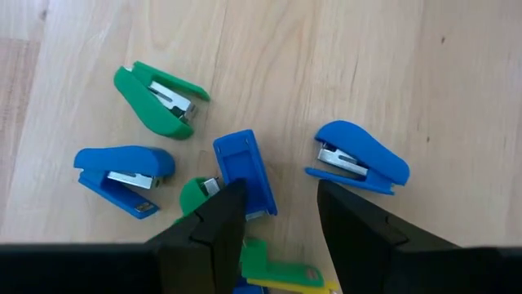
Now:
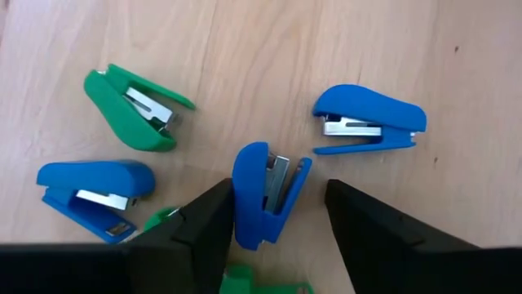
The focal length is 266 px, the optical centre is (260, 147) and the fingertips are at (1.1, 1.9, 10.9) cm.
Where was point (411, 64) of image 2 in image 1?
[401, 57]
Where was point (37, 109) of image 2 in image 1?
[71, 103]
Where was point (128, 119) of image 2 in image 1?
[152, 109]
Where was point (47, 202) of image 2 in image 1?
[82, 182]
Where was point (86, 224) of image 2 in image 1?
[116, 201]
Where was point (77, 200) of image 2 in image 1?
[108, 181]
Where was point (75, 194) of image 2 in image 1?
[106, 176]
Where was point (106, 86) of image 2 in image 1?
[133, 80]
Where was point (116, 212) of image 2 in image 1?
[141, 194]
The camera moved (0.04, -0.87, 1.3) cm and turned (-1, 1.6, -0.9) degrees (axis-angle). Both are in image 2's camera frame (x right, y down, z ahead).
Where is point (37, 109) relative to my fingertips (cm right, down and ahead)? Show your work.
Same point in image 1: (71, 103)
Lens distortion: small
Corrected for the turn = (71, 103) rotated by (1, -1.6, 0.9) degrees = (60, 94)
Shift in x = 60 - 37 = 23 px
Pixels from centre = 60 - 260 = -200 px
Depth = (focal length * move right - pixels from centre * move ahead) / shift = (266 * 0.04 - (-200) * 1.3) / 23 = (10.64 - (-260)) / 23 = 270.64 / 23 = 11.8 cm
Right of the camera = (x - centre x) * depth / focal length = (37 - 260) * 11.8 / 266 = -9.9 cm
Down from the camera = (y - centre y) * depth / focal length = (109 - 147) * 11.8 / 266 = -1.7 cm
Offset = (right, down, depth) - fingertips = (-9.9, -1.7, 11.8) - (1.1, 1.9, 10.9) = (-11.0, -3.6, 0.9) cm
Between the fingers? no
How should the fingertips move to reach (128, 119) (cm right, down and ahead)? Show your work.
Same point in image 1: (152, 109)
Lens distortion: small
Corrected for the turn = (152, 109) rotated by (1, -1.6, 0.9) degrees = (144, 102)
Shift in y = 102 - 119 = -17 px
Pixels from centre = 102 - 147 = -45 px
Depth = (focal length * move down - pixels from centre * move ahead) / shift = (266 * (-0.87) - (-45) * 1.3) / (-17) = (-231.42 - (-58.5)) / (-17) = -172.92 / (-17) = 10.2 cm
Right of the camera = (x - centre x) * depth / focal length = (128 - 260) * 10.2 / 266 = -5.1 cm
Down from the camera = (y - centre y) * depth / focal length = (119 - 147) * 10.2 / 266 = -1.1 cm
Offset = (right, down, depth) - fingertips = (-5.1, -1.1, 10.2) - (1.1, 1.9, 10.9) = (-6.2, -3.0, -0.7) cm
Between the fingers? no
